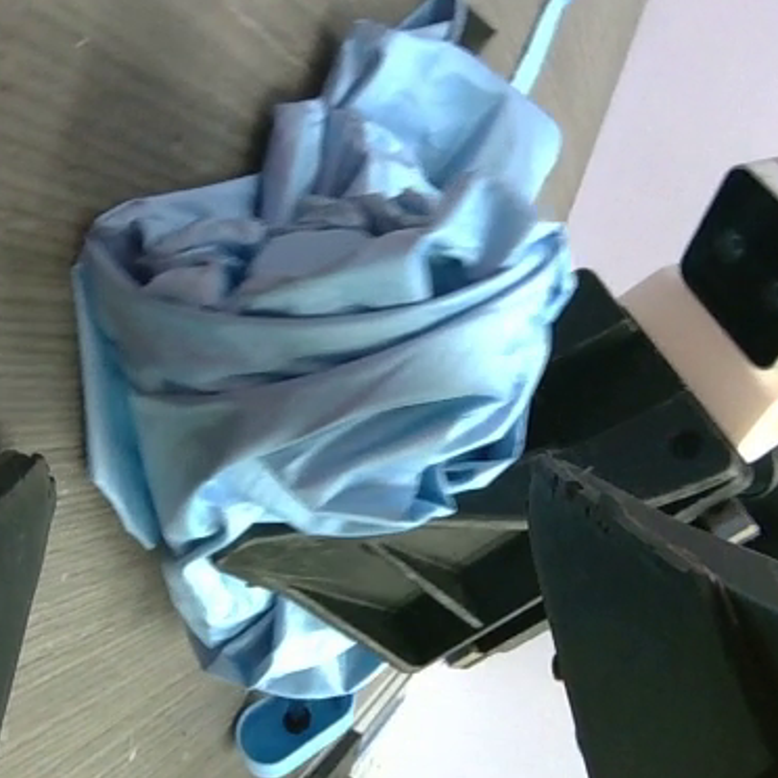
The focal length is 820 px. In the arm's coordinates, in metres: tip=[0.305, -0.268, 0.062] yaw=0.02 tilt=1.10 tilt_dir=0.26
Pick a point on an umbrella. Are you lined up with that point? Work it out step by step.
Umbrella: at (325, 362)
Going straight down, the gripper lands at: (287, 477)
Gap right in the picture ≈ 0.007 m
Gap up in the picture ≈ 0.023 m
Picture right, in the arm's axes = (cos(yaw), sin(yaw)) = (cos(0.02), sin(0.02)) = (1.000, 0.020)
Picture up, in the arm's axes = (-sin(yaw), cos(yaw)) = (-0.020, 1.000)
Move = gap right × picture right + gap up × picture up = 0.007 × (1.000, 0.020) + 0.023 × (-0.020, 1.000) = (0.007, 0.023) m
New position = tip + move = (0.305, -0.268) + (0.007, 0.023) = (0.312, -0.245) m
Length of the move = √(0.007² + 0.023²) = 0.024 m
Lined up (within 0.02 m)? 0.024 ≥ 0.02, so no
